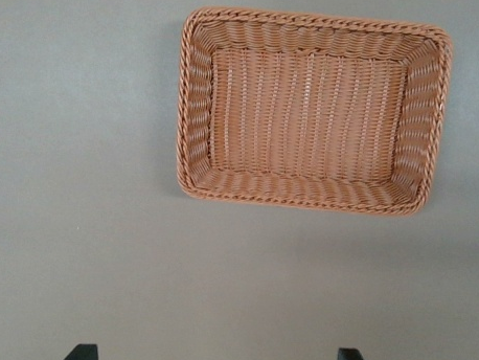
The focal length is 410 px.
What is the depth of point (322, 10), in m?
0.559
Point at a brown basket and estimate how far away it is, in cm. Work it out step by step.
Pixel: (198, 176)
Opposite edges: (179, 99), (441, 123)
Span in pixels = √((441 - 179)² + (123 - 99)²) = 263 px
Physical span ≈ 34.4 cm
Distance = focal length × physical span / span in pixels = 410 × 34.4 / 263 = 53.6 cm
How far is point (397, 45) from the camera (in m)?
0.531
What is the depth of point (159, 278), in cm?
65.1
